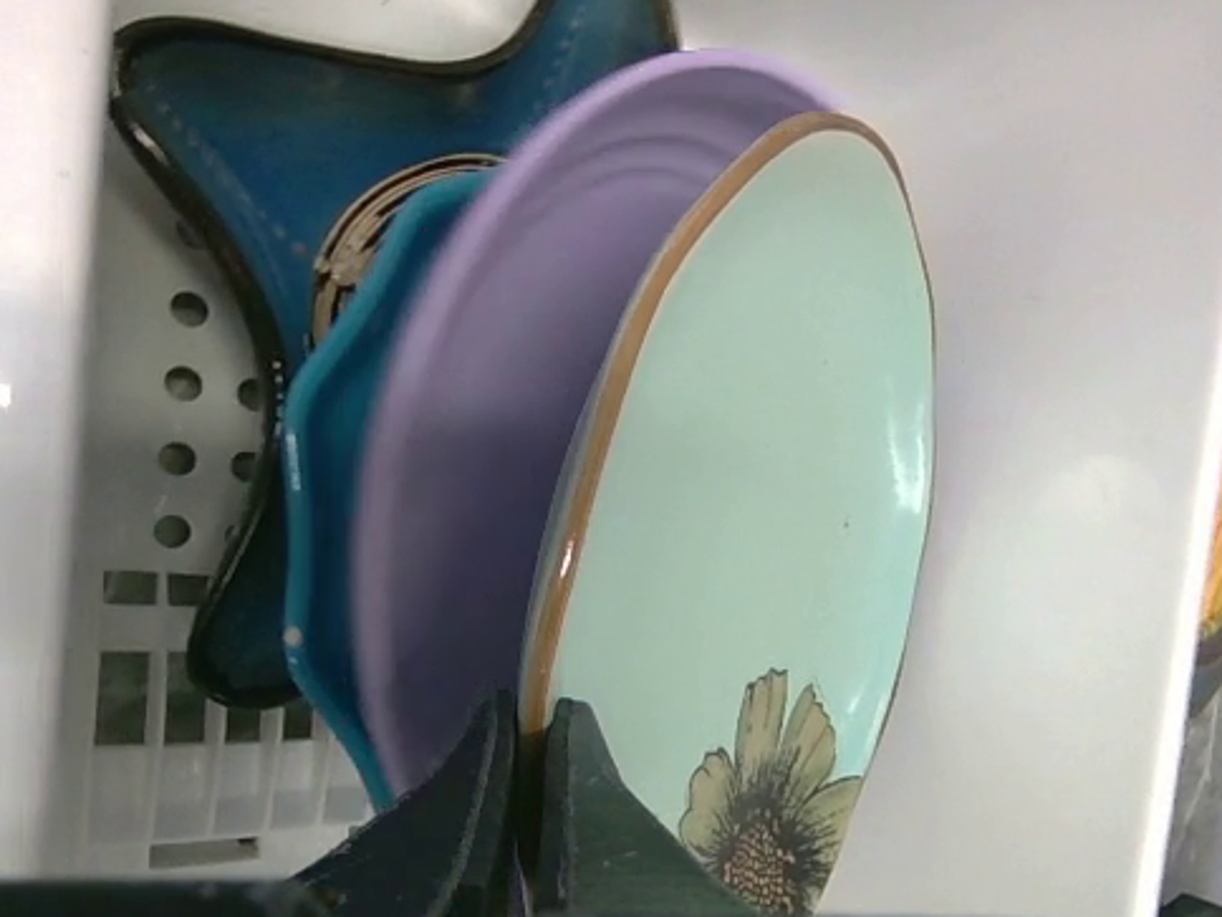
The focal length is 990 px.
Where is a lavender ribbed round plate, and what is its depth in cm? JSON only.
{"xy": [528, 286], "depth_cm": 18.0}
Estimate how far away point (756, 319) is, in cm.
19.0
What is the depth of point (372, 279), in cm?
17.6
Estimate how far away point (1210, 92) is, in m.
0.25
